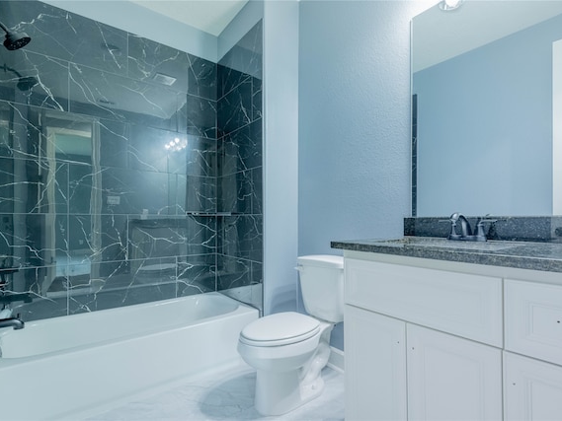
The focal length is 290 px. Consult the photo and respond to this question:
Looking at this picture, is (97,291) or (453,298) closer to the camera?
(453,298)

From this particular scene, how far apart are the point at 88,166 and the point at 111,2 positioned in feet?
4.25

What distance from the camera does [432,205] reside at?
4.94ft

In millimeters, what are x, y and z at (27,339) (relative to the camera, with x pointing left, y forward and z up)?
(1587, 1820, -808)

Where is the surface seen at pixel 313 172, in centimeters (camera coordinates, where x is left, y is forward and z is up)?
(-25, 221, 29)

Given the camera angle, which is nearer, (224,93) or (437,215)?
(437,215)

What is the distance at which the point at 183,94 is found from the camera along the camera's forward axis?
8.48ft

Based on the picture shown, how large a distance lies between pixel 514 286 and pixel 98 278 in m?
2.46

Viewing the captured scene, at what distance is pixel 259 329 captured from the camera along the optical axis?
5.04 feet

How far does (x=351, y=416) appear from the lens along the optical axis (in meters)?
1.20

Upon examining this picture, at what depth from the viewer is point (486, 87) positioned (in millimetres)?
1322

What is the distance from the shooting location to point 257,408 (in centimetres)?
155

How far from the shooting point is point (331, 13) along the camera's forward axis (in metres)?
2.06

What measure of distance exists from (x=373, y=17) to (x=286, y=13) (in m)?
0.83

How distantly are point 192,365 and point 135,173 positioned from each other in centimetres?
150

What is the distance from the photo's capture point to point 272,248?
2.23 meters

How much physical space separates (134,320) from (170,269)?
18.3 inches

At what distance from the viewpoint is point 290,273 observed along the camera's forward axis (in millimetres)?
2328

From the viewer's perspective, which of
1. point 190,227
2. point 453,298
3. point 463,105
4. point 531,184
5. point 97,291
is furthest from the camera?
point 190,227

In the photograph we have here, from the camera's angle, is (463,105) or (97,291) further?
(97,291)

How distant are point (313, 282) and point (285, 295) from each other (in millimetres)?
555

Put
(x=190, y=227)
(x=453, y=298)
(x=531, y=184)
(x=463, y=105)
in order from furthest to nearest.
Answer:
(x=190, y=227) → (x=463, y=105) → (x=531, y=184) → (x=453, y=298)

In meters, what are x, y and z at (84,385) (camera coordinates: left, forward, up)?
(1.03, 1.52, -0.91)
